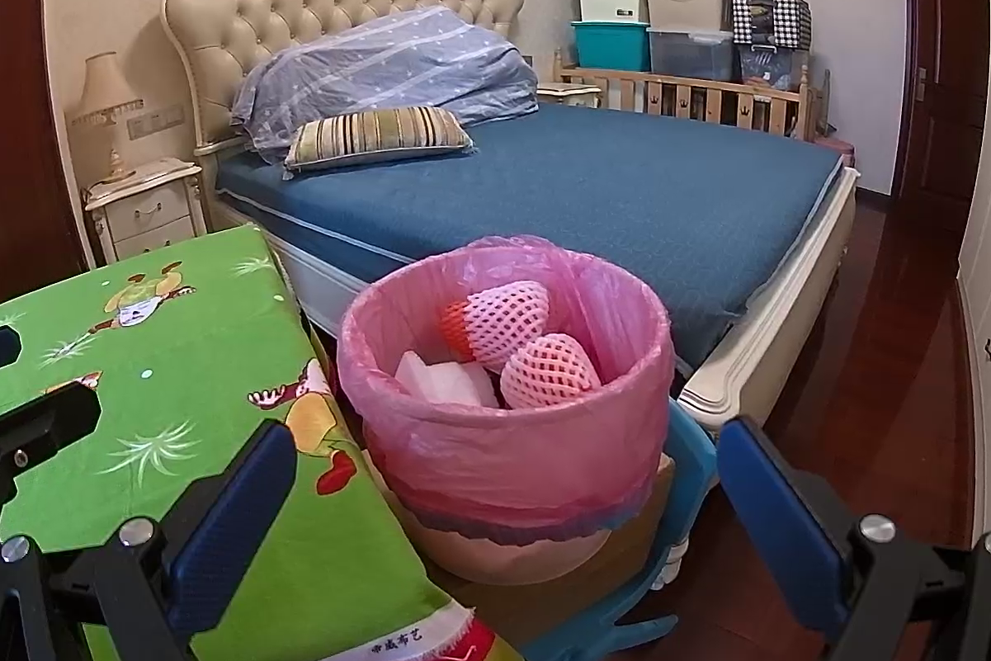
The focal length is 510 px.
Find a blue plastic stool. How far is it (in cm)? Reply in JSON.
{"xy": [592, 633], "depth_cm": 52.2}
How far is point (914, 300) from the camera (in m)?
1.75
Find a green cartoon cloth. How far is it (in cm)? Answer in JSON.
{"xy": [189, 342], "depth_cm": 37.2}
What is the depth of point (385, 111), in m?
1.47
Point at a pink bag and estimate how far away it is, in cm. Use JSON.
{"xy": [570, 469], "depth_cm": 27.1}
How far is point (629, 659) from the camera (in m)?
0.67
